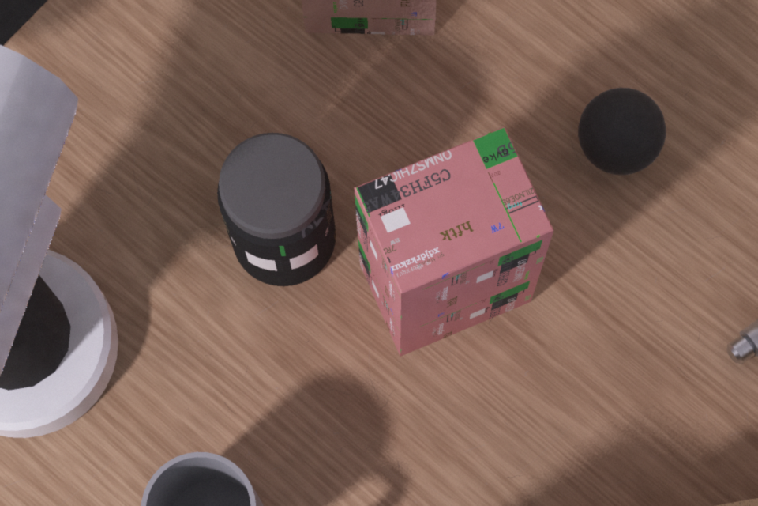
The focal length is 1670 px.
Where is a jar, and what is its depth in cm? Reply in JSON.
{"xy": [277, 209], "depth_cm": 97.9}
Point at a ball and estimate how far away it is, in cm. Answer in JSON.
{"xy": [621, 131], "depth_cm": 105.9}
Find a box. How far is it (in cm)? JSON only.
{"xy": [452, 239], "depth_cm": 92.6}
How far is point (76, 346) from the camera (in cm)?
104.5
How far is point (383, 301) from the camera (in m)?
1.038
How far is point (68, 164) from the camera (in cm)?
111.5
